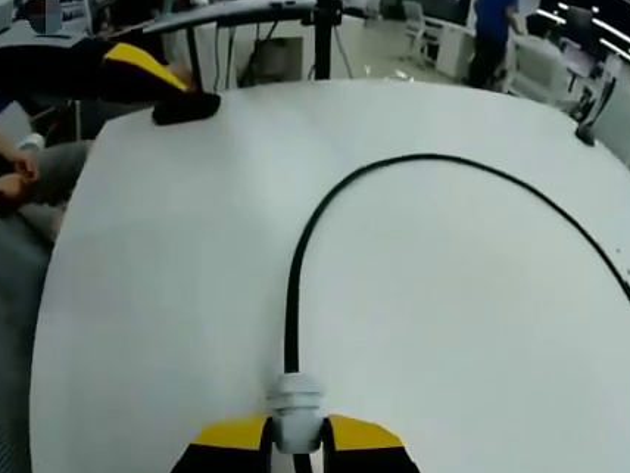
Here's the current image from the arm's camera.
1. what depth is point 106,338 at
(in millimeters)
167 mm
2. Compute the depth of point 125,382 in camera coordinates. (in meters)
0.148 m
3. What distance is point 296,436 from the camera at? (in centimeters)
9.3 cm
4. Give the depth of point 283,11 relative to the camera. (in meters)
0.380 m
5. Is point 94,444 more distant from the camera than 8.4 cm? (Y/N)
Y
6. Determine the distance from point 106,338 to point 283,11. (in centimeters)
47.2 cm
